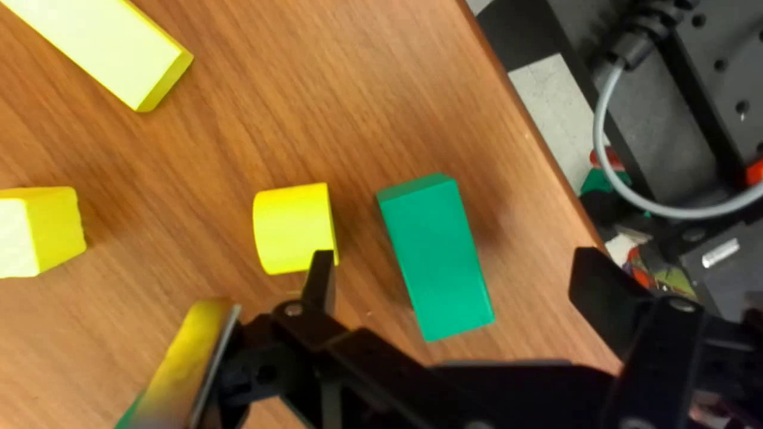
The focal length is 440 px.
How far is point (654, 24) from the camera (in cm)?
22.0
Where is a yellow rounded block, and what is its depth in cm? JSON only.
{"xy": [292, 229], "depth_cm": 18.0}
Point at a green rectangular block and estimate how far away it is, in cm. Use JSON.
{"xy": [437, 261], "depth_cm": 17.6}
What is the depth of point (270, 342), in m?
0.110
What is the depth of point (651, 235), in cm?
24.1
